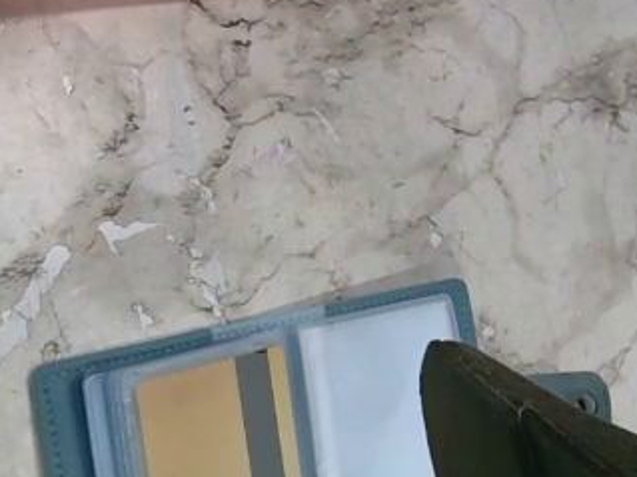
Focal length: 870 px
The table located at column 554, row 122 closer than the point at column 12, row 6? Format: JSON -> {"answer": false}
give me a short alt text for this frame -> Card holder on a marbled surface
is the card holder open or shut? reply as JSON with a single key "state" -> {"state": "open"}
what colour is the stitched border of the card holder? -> The stitched border is a dusty teal blue.
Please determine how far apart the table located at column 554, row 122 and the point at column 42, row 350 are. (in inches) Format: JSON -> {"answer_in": 9.6}
